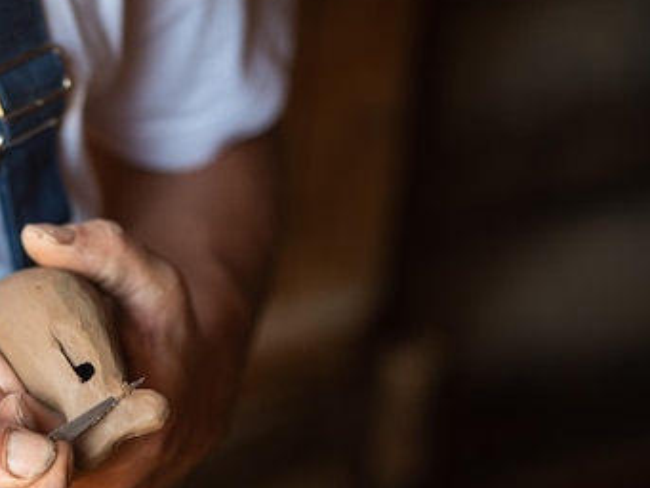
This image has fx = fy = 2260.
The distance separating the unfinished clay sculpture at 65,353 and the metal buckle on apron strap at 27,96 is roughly 110 millimeters.
